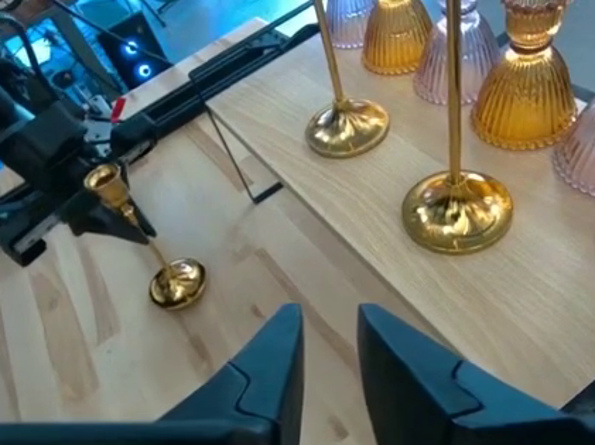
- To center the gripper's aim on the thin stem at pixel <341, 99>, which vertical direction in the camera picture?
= up
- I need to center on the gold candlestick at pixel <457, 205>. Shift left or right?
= right
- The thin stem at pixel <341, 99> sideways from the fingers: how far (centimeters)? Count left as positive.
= -2.5
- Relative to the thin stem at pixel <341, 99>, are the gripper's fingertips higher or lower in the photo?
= Lower
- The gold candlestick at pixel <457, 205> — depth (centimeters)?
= 27.8
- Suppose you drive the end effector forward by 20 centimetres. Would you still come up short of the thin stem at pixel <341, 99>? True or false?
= True
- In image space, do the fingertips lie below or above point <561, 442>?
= Above
